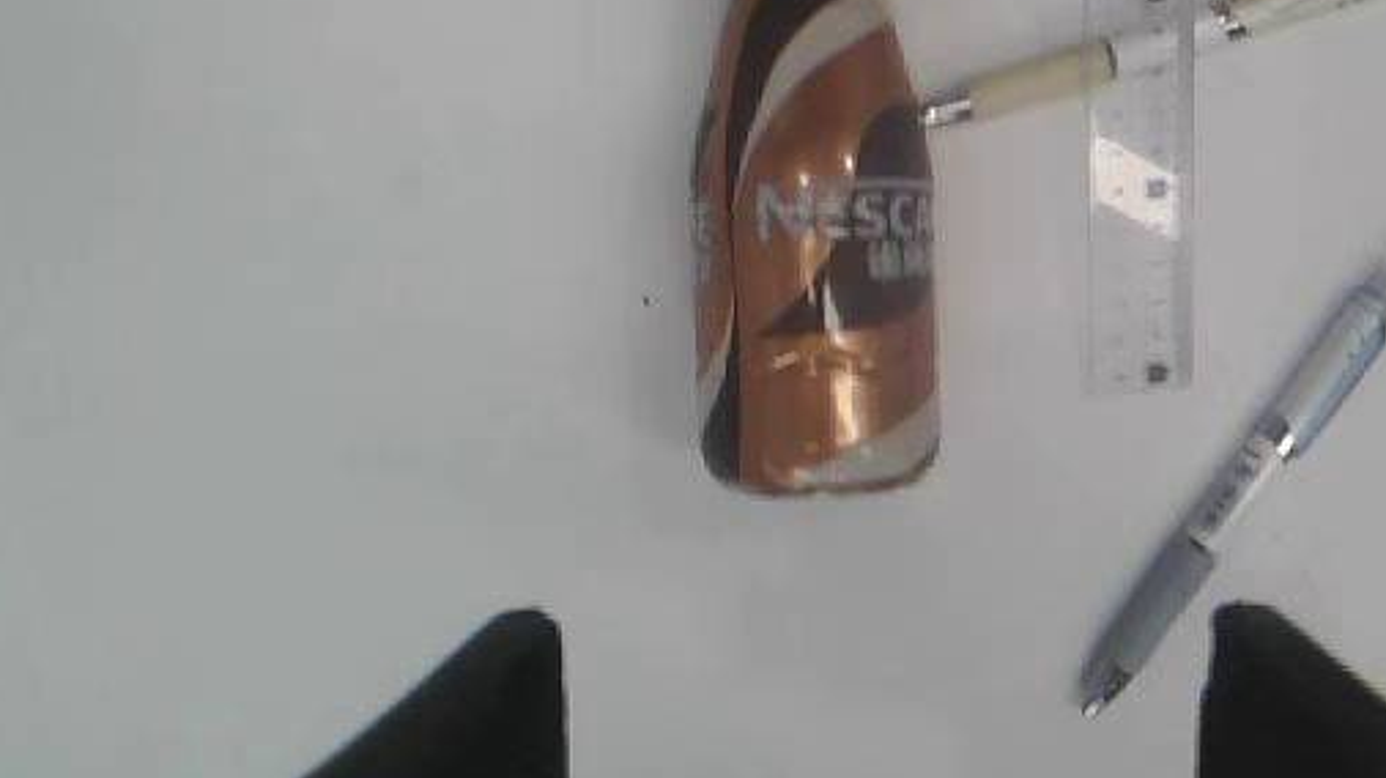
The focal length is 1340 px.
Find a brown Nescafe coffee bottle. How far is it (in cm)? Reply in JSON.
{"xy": [814, 176], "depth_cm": 29.1}
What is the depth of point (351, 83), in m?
0.327
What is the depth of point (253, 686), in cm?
33.7
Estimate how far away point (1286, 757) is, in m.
0.100
